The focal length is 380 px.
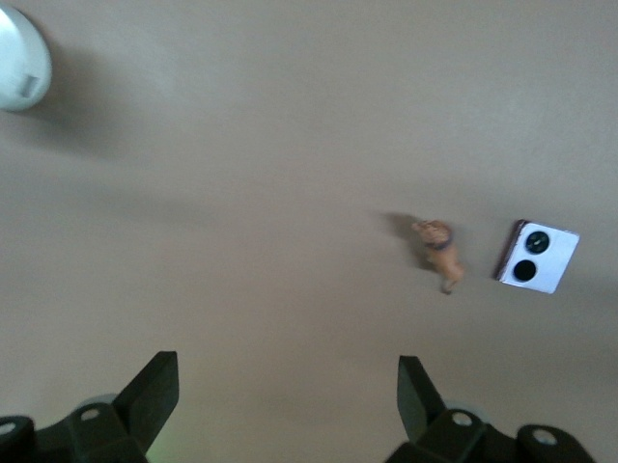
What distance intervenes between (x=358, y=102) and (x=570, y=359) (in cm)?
46.7

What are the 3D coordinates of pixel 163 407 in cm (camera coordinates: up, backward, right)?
(-6.4, -13.8, -5.5)

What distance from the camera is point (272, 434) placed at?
0.576 m

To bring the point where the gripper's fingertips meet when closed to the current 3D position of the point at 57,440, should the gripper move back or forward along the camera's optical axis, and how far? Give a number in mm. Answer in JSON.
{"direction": "back", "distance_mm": 64}

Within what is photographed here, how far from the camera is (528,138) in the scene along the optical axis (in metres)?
0.448

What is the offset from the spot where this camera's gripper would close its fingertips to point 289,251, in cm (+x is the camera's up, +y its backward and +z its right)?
(4.2, -33.0, -2.0)

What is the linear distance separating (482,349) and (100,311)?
1.782 feet

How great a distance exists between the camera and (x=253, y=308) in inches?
20.41

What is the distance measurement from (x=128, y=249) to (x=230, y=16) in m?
0.317

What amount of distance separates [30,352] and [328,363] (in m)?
0.441

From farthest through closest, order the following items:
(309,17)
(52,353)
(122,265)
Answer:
(52,353), (122,265), (309,17)

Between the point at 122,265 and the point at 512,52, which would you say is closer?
the point at 512,52

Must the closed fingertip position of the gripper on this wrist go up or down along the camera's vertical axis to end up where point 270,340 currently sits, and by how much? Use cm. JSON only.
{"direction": "down", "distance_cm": 8.8}

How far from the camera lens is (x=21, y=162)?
0.471 meters

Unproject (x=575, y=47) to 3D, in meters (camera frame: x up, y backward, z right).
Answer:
(0.212, -0.419, 0.297)

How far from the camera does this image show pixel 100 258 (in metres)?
0.504

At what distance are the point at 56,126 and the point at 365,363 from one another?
511 millimetres

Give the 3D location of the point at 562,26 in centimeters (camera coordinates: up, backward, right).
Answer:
(23.3, -41.3, 27.9)

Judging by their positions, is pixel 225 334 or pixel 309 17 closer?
pixel 309 17

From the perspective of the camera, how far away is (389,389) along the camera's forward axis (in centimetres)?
54.9

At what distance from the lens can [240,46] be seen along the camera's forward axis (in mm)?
427

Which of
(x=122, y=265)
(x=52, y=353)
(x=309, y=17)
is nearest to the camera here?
(x=309, y=17)

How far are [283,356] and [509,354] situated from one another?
0.322 metres

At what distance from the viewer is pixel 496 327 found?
0.518 meters

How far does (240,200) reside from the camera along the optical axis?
1.566 ft

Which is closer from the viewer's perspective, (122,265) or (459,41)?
(459,41)

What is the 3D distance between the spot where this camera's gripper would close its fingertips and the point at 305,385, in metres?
0.418
